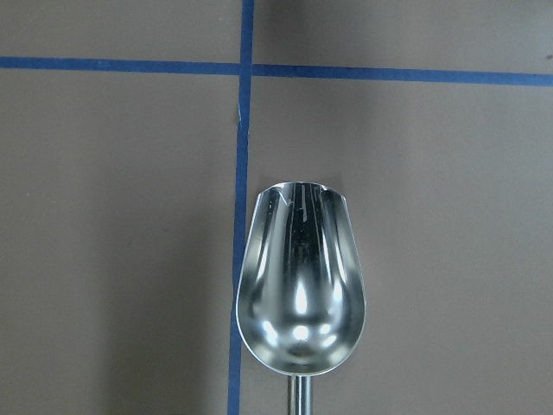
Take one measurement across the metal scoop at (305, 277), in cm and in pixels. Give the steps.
Actual size ≈ 15.7 cm
Endpoints: (287, 376), (323, 185)
Size in the image = √((323 − 287)² + (376 − 185)²) = 194 px
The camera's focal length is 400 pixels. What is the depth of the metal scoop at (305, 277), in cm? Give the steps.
Distance from the camera = focal length × actual size ÷ size in the image = 400 × 15.7 ÷ 194 = 32.4 cm
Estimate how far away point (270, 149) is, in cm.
34.2
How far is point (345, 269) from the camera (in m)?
0.323
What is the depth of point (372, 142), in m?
0.343
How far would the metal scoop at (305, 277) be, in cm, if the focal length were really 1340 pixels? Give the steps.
Distance from the camera = focal length × actual size ÷ size in the image = 1340 × 15.7 ÷ 194 = 108.4 cm
